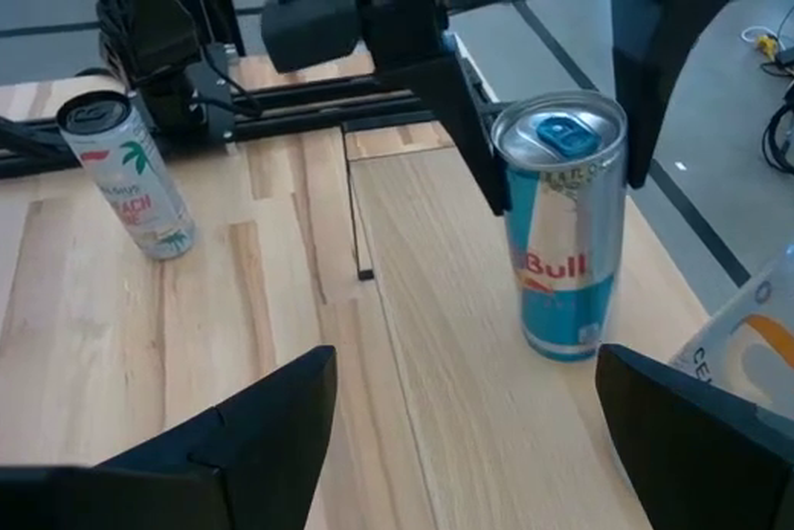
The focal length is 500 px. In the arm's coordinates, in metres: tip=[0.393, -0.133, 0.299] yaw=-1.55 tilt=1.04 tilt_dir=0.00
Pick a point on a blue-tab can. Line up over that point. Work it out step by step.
Blue-tab can: pixel (561, 130)
Going straight down, the gripper lands at: (436, 527)
Offset right in the image ~ 0.042 m
Offset up in the image ~ 0.113 m
Image right, in the arm's axes = (cos(yaw), sin(yaw)) = (cos(-1.55), sin(-1.55)) = (0.021, -1.000)
Image up, in the arm's axes = (-sin(yaw), cos(yaw)) = (1.000, 0.021)
Move = offset right * image right + offset up * image up = 0.042 * (0.021, -1.000) + 0.113 * (1.000, 0.021) = (0.114, -0.040) m
New position = tip + move = (0.393, -0.133) + (0.114, -0.040) = (0.507, -0.173) m
Length of the move = sqrt(0.114**2 + (-0.040)**2) = 0.121 m
Lined up before moving (within 0.02 m)? 0.121 >= 0.02, so no
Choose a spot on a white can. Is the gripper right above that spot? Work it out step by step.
White can: pixel (100, 121)
Going straight down, the gripper lands at: (436, 527)
Offset right in the image ~ -0.258 m
Offset up in the image ~ 0.276 m
Image right, in the arm's axes = (cos(yaw), sin(yaw)) = (cos(-1.55), sin(-1.55)) = (0.021, -1.000)
Image up, in the arm's axes = (-sin(yaw), cos(yaw)) = (1.000, 0.021)
Move = offset right * image right + offset up * image up = -0.258 * (0.021, -1.000) + 0.276 * (1.000, 0.021) = (0.271, 0.264) m
New position = tip + move = (0.393, -0.133) + (0.271, 0.264) = (0.664, 0.131) m
Length of the move = sqrt(0.271**2 + 0.264**2) = 0.378 m
Lined up (within 0.02 m)? 0.378 >= 0.02, so no
